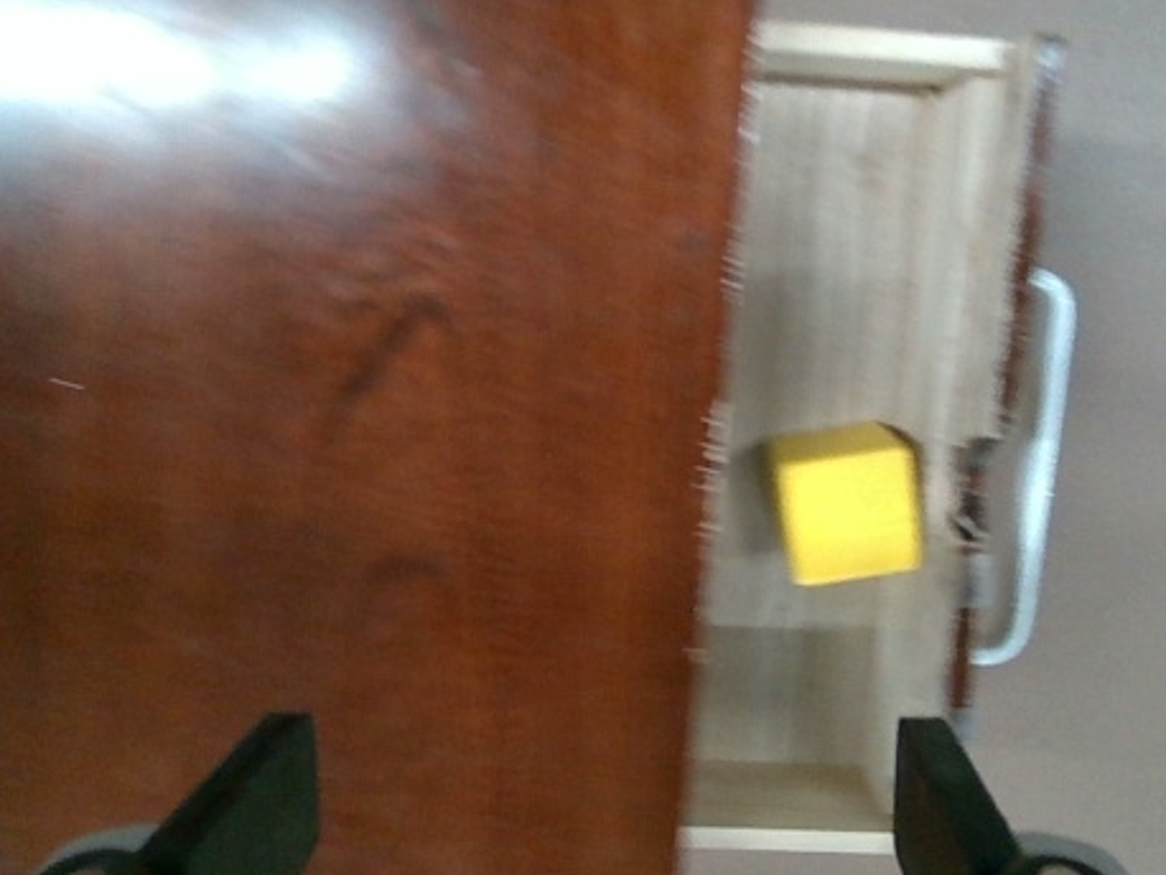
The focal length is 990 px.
* **width (the yellow block) (cm):** 5.5
* **the handle or the yellow block farther away:** handle
* **the yellow block at (849,479)–the handle at (1052,296) distance (cm):** 21.7
